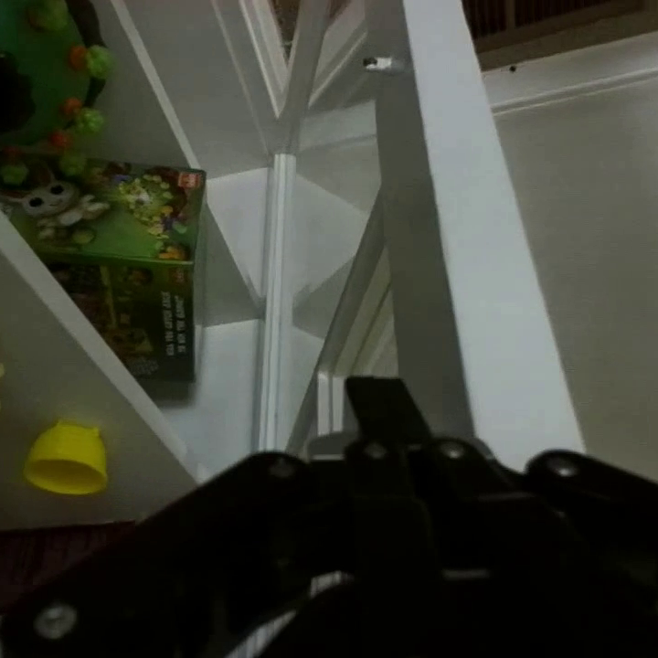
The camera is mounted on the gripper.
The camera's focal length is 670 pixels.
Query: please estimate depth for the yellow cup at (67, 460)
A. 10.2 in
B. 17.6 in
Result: B
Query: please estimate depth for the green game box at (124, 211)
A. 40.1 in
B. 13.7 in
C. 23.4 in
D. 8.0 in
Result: C
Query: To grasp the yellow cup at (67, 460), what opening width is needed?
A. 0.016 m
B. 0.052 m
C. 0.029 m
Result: B
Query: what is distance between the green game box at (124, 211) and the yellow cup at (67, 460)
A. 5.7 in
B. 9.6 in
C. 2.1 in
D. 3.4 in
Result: B
